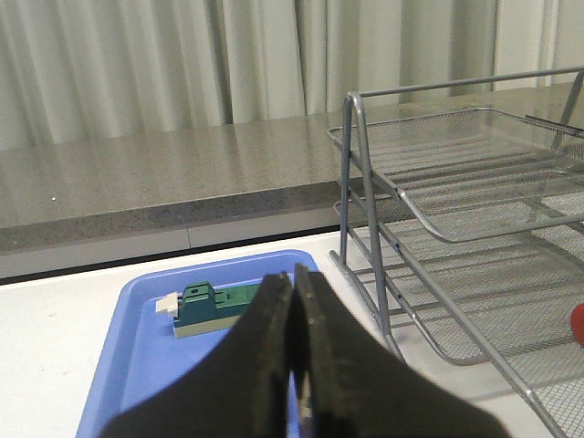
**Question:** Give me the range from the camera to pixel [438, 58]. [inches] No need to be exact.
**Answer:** 52 inches.

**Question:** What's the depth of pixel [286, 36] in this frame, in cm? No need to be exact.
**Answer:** 121 centimetres.

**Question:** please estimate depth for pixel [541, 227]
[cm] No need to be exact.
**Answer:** 37 centimetres.

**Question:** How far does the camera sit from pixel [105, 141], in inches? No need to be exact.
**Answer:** 47 inches.

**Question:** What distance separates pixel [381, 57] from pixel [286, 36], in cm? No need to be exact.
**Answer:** 28 centimetres.

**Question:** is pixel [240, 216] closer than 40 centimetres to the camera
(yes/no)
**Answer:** No.

